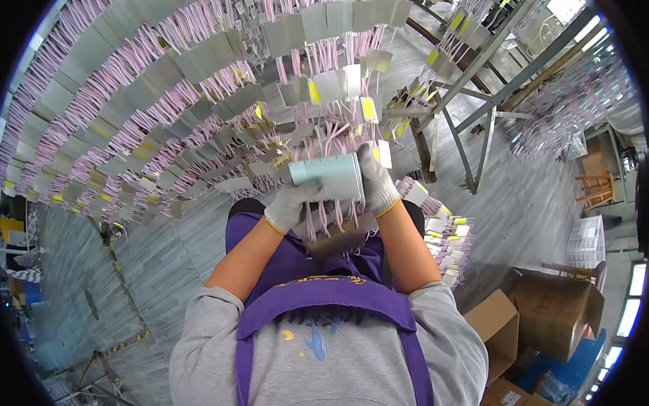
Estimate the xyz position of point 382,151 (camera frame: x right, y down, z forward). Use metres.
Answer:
(0.143, -0.127, 0.506)

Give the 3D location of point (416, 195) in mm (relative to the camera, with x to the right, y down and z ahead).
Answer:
(380, -32, 839)

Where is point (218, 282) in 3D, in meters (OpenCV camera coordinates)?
(-0.192, 0.144, 0.339)

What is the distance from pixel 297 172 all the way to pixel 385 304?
0.865ft

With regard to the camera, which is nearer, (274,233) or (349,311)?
(349,311)

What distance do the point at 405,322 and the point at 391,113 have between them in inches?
25.89

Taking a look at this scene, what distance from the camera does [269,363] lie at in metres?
0.172

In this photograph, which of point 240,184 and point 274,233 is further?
point 240,184

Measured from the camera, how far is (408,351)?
0.616 feet

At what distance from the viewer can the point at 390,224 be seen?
1.315ft

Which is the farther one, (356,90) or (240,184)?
(240,184)

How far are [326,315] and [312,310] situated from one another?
2.0 cm

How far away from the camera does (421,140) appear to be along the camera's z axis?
0.877 meters

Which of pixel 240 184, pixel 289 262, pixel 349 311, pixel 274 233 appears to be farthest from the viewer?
pixel 240 184

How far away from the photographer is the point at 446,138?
1.001 meters

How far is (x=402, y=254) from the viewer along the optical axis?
0.386 metres

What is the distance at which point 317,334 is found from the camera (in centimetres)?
22.5

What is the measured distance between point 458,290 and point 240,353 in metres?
1.090

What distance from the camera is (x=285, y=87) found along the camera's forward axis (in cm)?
39.8

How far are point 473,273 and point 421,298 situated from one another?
2.908 feet

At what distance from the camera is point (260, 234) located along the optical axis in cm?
38.2

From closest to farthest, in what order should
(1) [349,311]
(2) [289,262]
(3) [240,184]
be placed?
1. (1) [349,311]
2. (2) [289,262]
3. (3) [240,184]

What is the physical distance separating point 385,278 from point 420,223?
0.216 m
